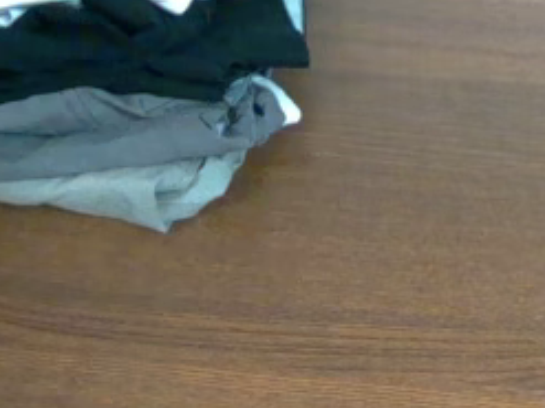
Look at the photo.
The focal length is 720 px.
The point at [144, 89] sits 46.4 cm from the camera.
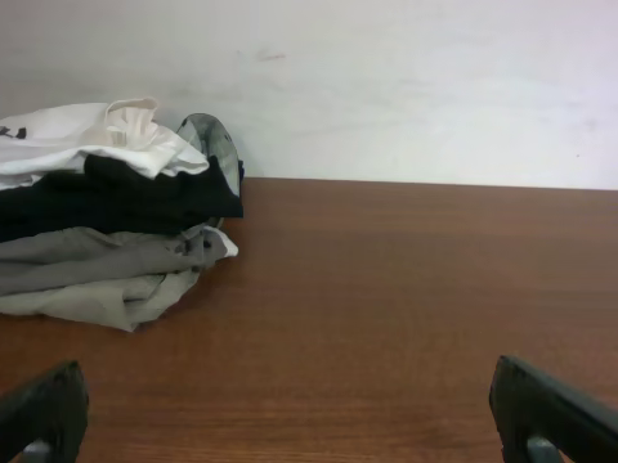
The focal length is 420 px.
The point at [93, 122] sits 48.7 cm from the camera.
